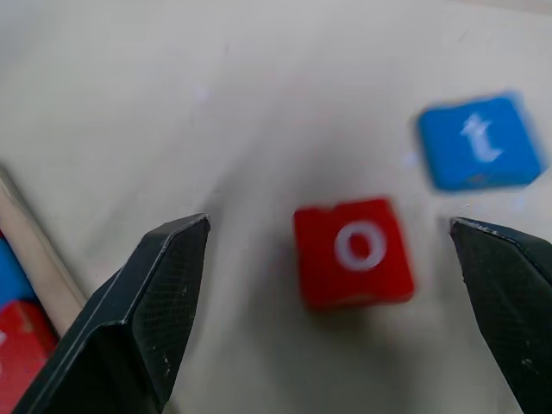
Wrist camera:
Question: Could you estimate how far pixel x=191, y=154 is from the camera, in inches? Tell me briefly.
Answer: Pixel x=191, y=154 appears at a camera distance of 4.8 in.

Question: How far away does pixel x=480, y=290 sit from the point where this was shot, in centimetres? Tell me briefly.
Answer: From where the picture was taken, pixel x=480, y=290 is about 8.0 cm away.

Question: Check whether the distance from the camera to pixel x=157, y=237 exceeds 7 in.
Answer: no

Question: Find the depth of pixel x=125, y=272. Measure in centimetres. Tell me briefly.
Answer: The estimated depth of pixel x=125, y=272 from the camera is 6.7 cm.

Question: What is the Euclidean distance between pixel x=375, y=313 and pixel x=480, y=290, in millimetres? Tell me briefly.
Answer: Pixel x=375, y=313 and pixel x=480, y=290 sit about 25 mm from each other.

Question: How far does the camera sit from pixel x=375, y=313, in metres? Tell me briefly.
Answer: Seen from the camera, pixel x=375, y=313 lies at a depth of 0.089 m.

